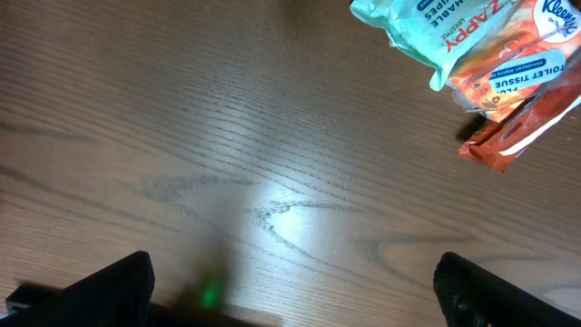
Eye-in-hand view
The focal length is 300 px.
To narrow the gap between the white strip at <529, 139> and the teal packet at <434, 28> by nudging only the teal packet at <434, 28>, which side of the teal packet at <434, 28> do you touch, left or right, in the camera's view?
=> left
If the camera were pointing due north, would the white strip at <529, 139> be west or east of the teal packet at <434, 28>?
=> east
